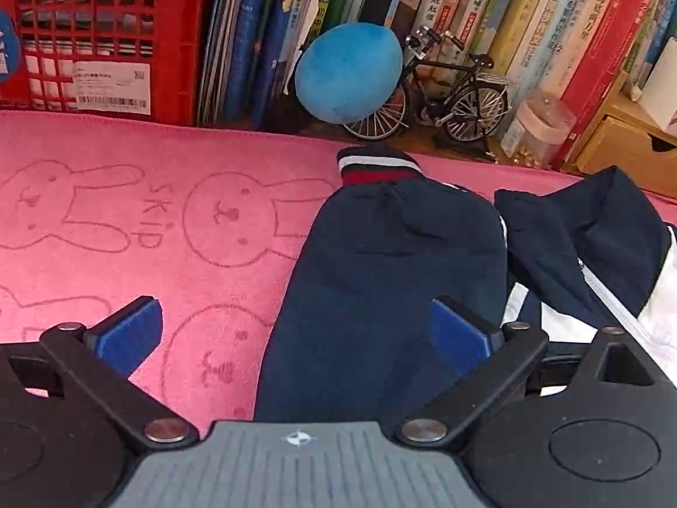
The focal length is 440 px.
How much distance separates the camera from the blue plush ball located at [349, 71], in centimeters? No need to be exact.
27cm.
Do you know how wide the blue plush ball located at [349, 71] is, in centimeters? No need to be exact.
8cm.
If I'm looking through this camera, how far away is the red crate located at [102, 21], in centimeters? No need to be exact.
25cm.
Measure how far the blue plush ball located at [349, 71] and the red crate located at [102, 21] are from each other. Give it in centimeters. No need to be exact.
16cm.
